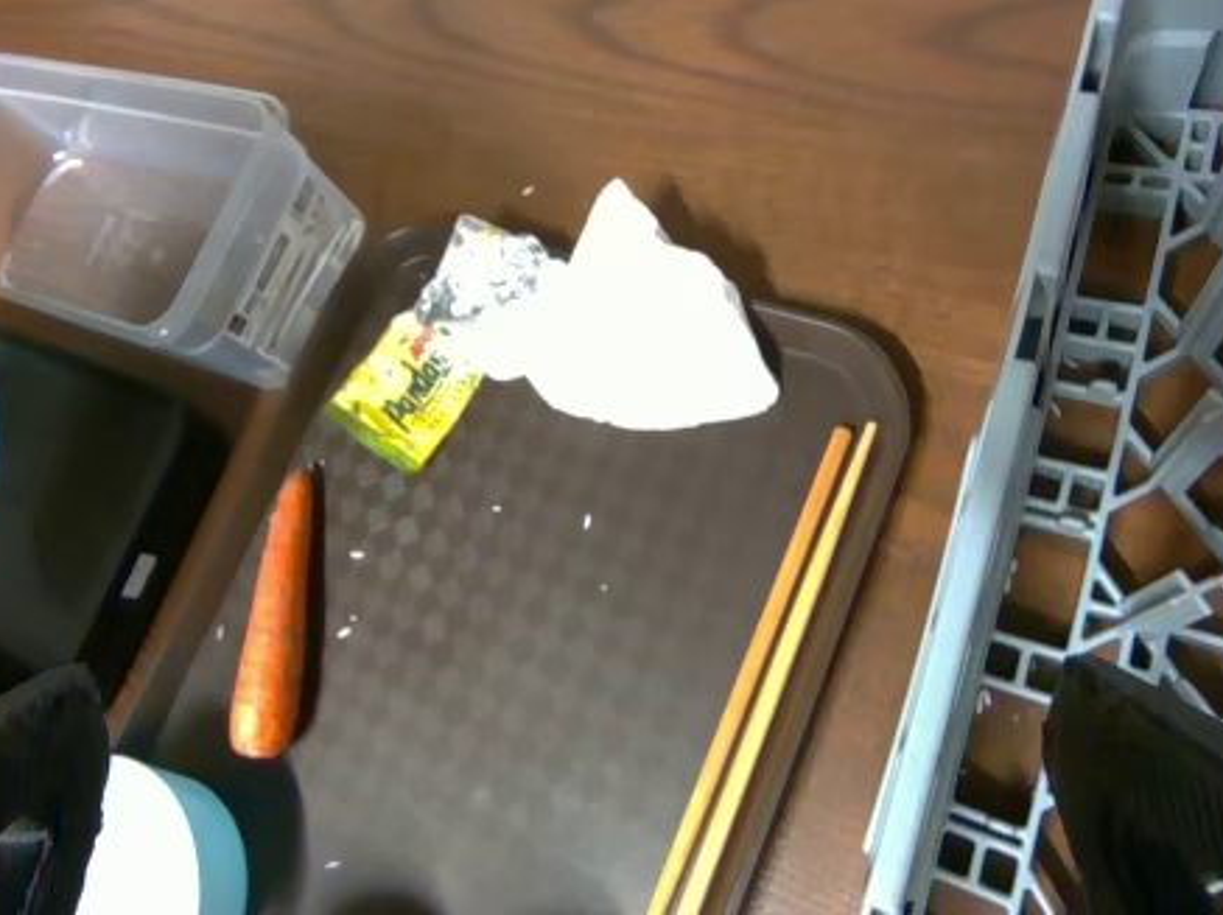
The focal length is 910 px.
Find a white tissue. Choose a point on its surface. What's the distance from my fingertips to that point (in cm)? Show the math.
Where the fingertips would meet: at (582, 740), depth ≈ 9.5 cm
White tissue: at (628, 339), depth ≈ 39.8 cm
Ahead = object depth - fingertip depth = 39.8 - 9.5 = 30.3 cm
Right of the fingertips ≈ 1.9 cm
Down from the fingertips ≈ -6.4 cm
Straight-line distance = √(ahead² + right² + down²) = √(30.3² + 1.9² + (-6.4)²) = 31.0 cm
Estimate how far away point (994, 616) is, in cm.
31.5
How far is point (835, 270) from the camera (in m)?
0.408
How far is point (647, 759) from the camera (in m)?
0.364
